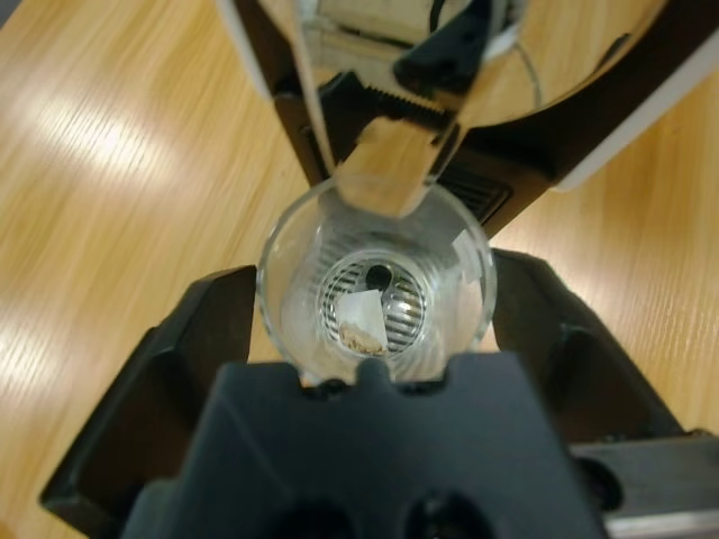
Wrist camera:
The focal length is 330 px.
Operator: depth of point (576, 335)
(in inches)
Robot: Close to 3.1 inches.
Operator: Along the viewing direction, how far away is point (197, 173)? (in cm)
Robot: Approximately 22.6 centimetres.
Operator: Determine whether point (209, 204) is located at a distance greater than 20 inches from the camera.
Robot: nope
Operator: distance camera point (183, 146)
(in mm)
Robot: Point (183, 146) sits about 230 millimetres away.
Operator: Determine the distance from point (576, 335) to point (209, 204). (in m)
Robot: It comes to 0.221 metres.
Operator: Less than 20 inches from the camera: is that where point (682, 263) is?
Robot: yep
